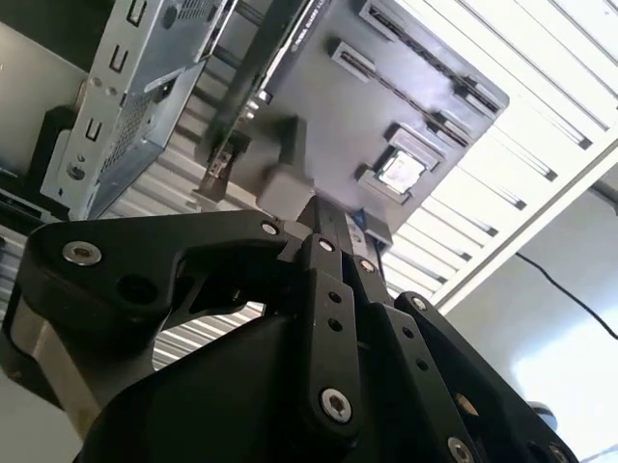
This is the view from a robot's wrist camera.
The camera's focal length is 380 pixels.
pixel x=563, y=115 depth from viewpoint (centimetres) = 35
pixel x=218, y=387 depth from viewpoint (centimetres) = 6
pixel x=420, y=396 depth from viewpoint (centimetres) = 7
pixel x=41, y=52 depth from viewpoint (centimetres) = 18
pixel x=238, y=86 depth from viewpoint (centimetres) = 33
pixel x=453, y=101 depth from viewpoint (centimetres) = 33
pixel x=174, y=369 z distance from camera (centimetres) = 6
